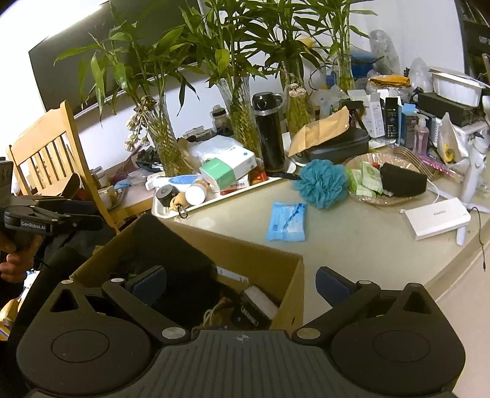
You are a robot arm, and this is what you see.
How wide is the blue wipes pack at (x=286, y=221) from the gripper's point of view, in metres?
0.076 metres

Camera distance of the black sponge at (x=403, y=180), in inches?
17.1 inches

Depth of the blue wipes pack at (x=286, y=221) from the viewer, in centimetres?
48.5 centimetres

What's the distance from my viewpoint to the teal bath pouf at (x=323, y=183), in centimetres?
46.7 centimetres

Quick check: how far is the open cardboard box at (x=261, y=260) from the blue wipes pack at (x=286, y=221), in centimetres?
25.2 centimetres

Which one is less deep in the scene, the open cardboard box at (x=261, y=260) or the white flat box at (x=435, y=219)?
the open cardboard box

